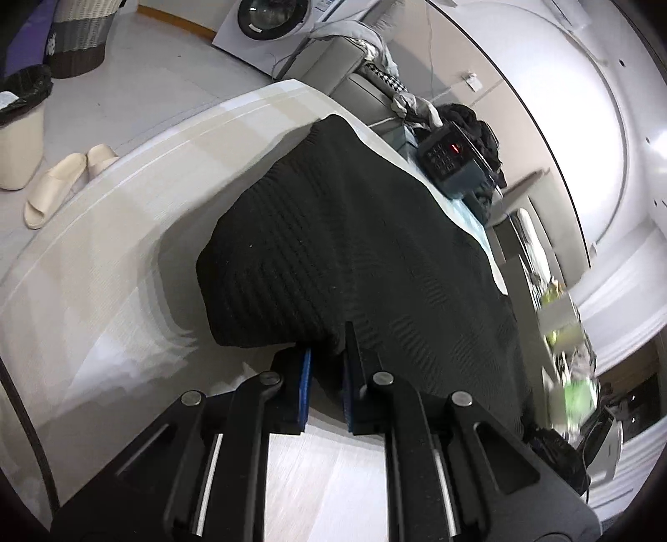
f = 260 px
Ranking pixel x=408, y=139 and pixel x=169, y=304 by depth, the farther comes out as pixel x=408, y=139.
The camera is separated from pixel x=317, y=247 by 13.4 cm.
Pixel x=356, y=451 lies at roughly 14.0 cm from the camera.
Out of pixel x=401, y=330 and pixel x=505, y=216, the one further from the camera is pixel x=505, y=216.
